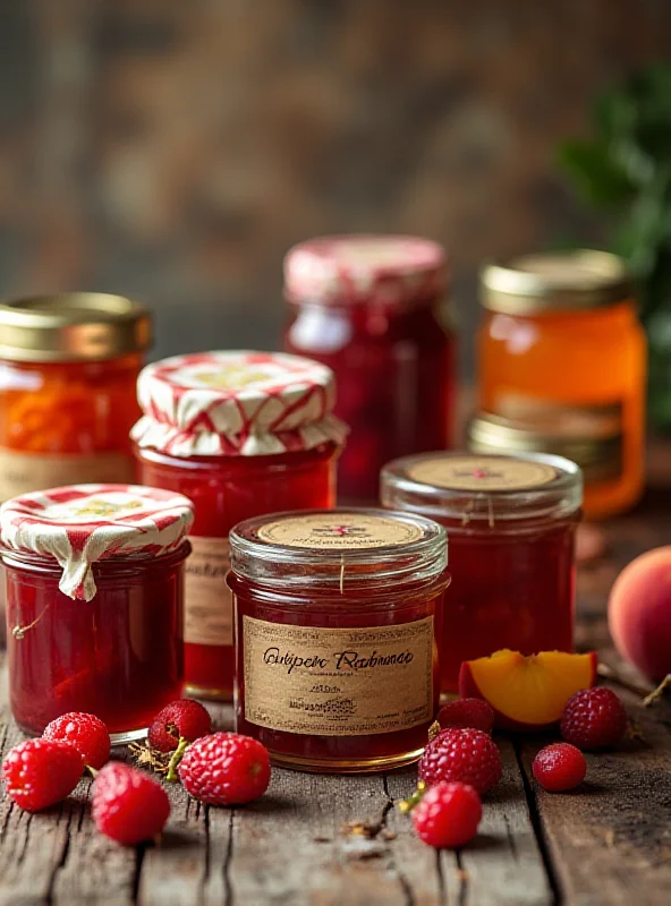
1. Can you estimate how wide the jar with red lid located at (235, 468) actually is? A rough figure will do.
I'd put it at 7 cm.
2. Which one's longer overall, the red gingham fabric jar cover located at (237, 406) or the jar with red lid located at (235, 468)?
The jar with red lid is the larger one.
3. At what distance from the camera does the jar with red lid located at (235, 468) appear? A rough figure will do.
Looks like 77 cm.
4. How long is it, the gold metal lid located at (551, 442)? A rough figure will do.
That's around 7 cm.
